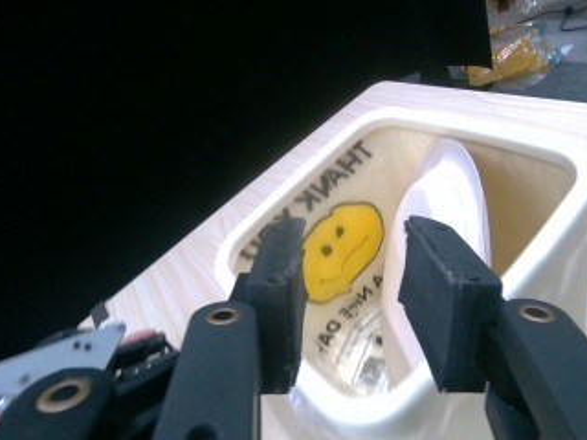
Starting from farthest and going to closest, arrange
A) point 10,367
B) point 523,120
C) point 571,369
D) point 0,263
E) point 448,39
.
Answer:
point 448,39 > point 0,263 > point 523,120 > point 10,367 > point 571,369

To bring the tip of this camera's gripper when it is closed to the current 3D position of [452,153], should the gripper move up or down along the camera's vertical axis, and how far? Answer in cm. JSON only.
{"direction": "up", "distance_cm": 4.4}

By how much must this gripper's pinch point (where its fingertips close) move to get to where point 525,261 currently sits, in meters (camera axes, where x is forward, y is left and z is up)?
(0.031, -0.070, -0.009)

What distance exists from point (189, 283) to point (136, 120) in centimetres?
79.1

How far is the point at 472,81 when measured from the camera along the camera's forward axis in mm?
1584

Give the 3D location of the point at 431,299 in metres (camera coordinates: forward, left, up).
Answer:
(0.082, -0.029, -0.017)

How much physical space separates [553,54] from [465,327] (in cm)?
188.3

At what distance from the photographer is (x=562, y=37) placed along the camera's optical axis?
1.569 m

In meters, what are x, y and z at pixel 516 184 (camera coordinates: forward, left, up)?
(0.204, -0.118, 0.019)

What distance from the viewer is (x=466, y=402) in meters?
0.152

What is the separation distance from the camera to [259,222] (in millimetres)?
254

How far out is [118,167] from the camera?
1.153 metres

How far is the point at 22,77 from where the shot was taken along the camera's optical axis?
1.001 metres

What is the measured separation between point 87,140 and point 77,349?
963mm

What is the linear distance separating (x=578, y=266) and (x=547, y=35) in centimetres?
192.8

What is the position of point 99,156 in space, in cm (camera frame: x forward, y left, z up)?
(112.4, 52.7, 17.4)

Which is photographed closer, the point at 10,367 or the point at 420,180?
the point at 420,180

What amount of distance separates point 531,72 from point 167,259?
1584 millimetres

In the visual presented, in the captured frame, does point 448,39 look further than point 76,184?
Yes

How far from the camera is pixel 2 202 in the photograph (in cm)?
106.3

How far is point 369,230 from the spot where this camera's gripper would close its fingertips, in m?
0.188

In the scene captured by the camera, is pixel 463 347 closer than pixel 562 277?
Yes

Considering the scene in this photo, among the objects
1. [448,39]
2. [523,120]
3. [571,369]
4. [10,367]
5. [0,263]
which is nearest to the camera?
[571,369]

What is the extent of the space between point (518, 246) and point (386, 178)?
10.2 centimetres

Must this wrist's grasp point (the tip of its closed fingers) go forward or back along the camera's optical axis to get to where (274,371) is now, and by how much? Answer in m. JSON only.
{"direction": "back", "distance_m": 0.034}

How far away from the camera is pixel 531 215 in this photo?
20.6 centimetres

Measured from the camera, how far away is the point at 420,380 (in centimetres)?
13.2
